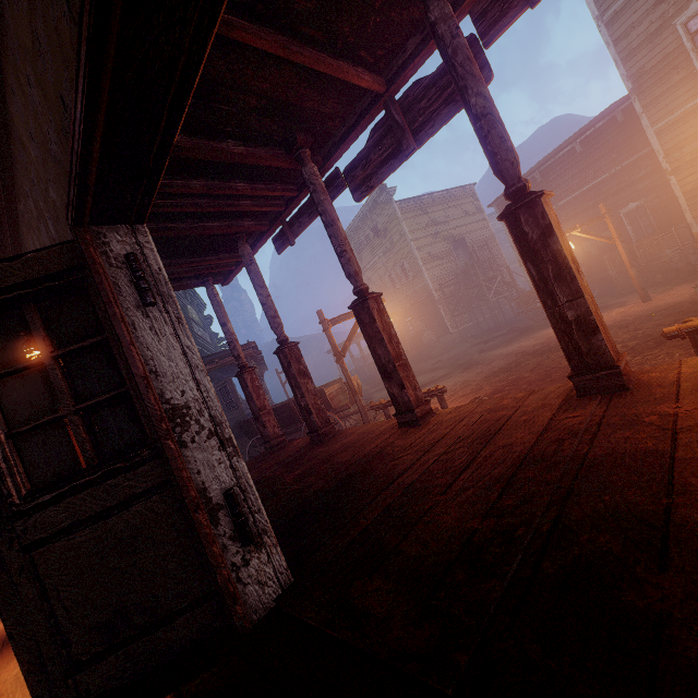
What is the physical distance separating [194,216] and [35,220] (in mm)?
2271

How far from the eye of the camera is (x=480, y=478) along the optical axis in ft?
7.28

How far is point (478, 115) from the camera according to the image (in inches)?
112

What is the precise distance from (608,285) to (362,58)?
1828 centimetres

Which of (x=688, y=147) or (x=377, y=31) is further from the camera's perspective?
(x=688, y=147)

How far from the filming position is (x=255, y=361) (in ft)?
46.2

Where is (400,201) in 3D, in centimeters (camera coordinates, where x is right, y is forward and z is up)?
(373, 2516, 1065)

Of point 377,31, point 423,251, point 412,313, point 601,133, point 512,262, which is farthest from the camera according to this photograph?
point 512,262

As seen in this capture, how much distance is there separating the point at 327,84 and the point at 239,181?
1.64 m

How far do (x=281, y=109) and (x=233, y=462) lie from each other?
378 centimetres

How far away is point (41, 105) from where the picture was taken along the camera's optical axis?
195cm

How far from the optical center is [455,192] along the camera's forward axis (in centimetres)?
2750

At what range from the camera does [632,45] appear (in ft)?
36.6

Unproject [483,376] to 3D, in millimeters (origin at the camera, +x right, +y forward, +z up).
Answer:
(3983, 10320, -822)

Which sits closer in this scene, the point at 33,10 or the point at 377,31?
the point at 33,10

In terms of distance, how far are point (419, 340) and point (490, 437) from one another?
22.2 m

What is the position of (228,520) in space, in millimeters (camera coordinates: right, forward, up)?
(-627, 1814, -893)

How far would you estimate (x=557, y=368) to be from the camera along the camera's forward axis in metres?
7.87

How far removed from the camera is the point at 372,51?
3.59 meters

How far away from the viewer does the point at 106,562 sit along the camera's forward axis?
1.72 metres

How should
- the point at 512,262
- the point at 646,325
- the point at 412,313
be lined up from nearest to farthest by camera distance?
1. the point at 646,325
2. the point at 412,313
3. the point at 512,262

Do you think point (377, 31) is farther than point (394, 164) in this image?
No

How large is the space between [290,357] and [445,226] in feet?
79.9
